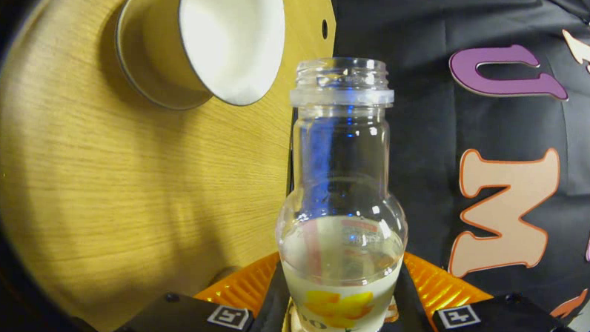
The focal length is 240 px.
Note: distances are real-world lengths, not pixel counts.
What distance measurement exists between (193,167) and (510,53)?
2.506 ft

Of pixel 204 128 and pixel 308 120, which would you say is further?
pixel 204 128

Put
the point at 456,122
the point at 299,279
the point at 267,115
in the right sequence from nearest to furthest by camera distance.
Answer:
the point at 299,279, the point at 267,115, the point at 456,122

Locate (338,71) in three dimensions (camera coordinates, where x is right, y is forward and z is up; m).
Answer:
(0.015, 0.080, 0.039)

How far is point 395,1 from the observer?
1.730 ft

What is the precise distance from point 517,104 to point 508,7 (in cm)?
50.8

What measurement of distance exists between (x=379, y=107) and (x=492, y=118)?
1.739 ft

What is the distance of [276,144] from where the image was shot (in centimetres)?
33.5

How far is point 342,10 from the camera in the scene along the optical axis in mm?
589

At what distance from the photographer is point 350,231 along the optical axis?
0.300 feet

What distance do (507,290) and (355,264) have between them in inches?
23.41

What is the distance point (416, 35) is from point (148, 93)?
0.657 m

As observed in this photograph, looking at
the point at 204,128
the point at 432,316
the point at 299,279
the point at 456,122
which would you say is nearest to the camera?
the point at 432,316

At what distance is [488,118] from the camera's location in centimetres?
40.3

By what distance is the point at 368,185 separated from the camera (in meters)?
0.092

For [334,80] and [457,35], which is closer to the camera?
[334,80]

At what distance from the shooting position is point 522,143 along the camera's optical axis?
35.9cm

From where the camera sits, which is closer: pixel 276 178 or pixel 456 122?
pixel 276 178

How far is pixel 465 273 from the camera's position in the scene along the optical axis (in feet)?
1.234

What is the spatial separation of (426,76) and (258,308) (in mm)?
602

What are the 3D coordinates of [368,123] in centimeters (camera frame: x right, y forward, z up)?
(2.7, 8.5, 1.8)

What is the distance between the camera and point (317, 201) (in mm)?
96

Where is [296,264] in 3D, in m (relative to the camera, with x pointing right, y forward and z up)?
(-0.001, 0.100, -0.051)
